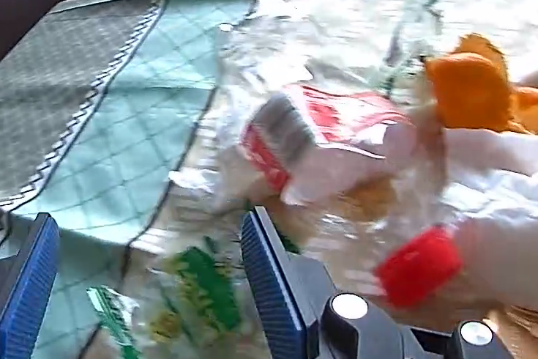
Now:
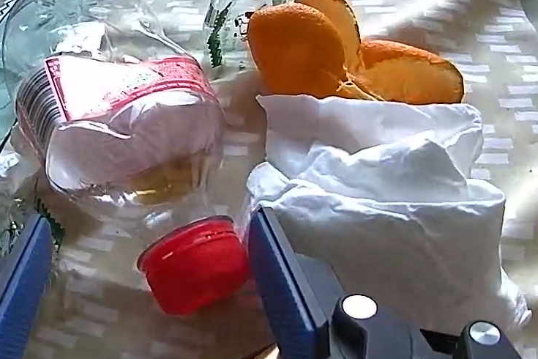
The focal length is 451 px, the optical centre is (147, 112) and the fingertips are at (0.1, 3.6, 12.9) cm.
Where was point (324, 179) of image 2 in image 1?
[511, 194]
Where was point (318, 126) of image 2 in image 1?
[494, 155]
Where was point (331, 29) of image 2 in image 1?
[501, 76]
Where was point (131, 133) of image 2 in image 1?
[382, 155]
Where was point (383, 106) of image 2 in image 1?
out of view
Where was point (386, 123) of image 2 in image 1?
out of view
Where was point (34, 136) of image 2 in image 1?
[277, 154]
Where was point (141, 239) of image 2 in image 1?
[358, 249]
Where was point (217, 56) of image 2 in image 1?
[389, 92]
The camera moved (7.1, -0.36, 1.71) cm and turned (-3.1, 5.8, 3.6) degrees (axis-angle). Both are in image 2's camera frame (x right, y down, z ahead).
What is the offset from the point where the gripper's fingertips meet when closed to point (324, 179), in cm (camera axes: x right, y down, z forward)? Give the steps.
In image 1: (511, 194)
Lens distortion: too large to triangulate
Estimated depth ≈ 11.0 cm
Right of the camera ≈ 4.6 cm
Down from the camera ≈ 1.7 cm
Offset = (right, down, depth) - fingertips = (4.6, 1.7, 11.0) - (0.1, 3.6, 12.9) = (4.5, -1.9, -1.9) cm
Between the fingers? no
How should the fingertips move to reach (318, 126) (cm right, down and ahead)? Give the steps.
In image 1: (494, 155)
Lens distortion: too large to triangulate
Estimated depth ≈ 13.4 cm
Right of the camera ≈ 5.3 cm
Down from the camera ≈ 0.4 cm
Offset = (right, down, depth) - fingertips = (5.3, 0.4, 13.4) - (0.1, 3.6, 12.9) = (5.2, -3.2, 0.5) cm
Between the fingers? no
